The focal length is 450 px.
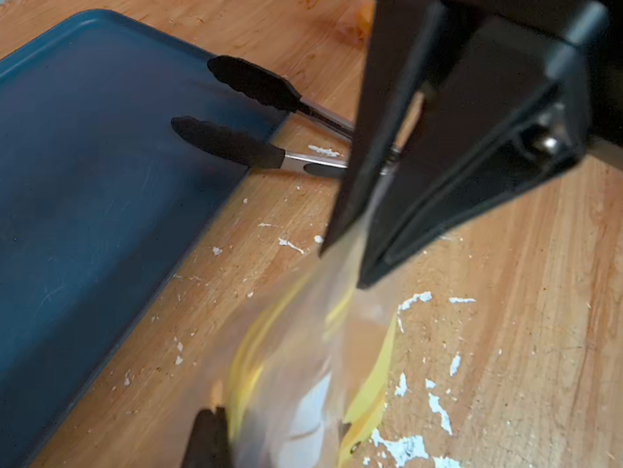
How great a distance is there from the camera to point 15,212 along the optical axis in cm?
30.4

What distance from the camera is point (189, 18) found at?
0.486 metres

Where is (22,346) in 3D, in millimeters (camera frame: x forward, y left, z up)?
(259, 180, -66)

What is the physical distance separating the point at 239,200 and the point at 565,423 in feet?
0.817

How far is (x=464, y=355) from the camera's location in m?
0.327

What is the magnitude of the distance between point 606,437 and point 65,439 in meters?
0.319

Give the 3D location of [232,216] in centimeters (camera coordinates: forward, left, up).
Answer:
(34.6, 6.4, 1.4)

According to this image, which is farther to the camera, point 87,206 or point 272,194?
point 272,194

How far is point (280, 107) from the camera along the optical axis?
415mm

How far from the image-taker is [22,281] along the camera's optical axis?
0.916ft

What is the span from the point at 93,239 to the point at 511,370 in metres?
0.295

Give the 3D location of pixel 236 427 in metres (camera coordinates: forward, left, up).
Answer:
(0.088, 0.015, -0.034)

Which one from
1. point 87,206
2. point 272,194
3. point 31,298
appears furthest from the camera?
point 272,194

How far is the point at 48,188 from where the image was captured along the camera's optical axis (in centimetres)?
32.1

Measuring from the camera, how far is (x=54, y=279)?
0.285m

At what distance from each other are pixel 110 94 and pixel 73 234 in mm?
151

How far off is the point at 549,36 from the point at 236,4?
47.2 centimetres

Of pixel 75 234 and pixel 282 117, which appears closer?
pixel 75 234

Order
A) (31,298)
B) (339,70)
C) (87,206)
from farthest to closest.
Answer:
1. (339,70)
2. (87,206)
3. (31,298)

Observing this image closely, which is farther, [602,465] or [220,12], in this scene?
[220,12]

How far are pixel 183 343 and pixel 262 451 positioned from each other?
0.218 metres

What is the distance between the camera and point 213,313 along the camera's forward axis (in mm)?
301

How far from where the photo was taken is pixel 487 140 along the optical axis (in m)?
0.132
